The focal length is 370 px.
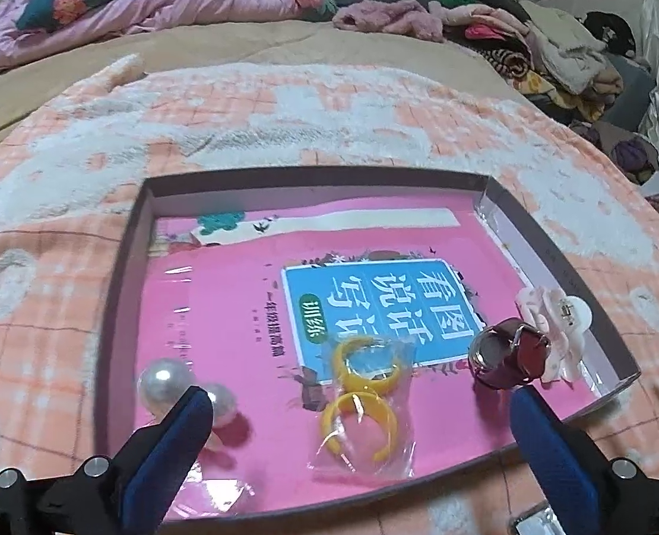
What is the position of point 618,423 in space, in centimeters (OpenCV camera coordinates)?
(20.1, 10.7, 17.9)

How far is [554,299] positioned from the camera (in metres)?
0.207

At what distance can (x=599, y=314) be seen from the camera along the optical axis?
0.679ft

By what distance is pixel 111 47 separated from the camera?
826 mm

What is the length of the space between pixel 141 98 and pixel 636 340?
664mm

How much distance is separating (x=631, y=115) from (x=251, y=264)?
1.973 m

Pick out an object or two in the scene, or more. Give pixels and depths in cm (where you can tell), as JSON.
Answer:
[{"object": "white flower clip", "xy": [555, 323], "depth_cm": 19.4}, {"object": "red-strapped watch", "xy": [502, 356]}, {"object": "clear bag", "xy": [366, 418]}]

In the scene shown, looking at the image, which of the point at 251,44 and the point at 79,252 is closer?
the point at 79,252

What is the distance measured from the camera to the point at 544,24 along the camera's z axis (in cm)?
123.9

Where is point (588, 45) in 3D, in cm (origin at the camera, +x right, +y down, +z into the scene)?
(118.9, -109.6, 116.8)

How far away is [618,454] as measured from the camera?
163mm

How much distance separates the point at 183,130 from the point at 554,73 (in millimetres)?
1606

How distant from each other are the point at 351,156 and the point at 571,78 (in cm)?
151.7

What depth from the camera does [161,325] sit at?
198 millimetres

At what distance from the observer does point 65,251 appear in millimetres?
223

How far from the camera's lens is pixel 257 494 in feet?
0.463

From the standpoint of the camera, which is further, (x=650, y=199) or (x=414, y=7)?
(x=414, y=7)

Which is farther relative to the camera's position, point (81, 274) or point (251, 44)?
point (251, 44)
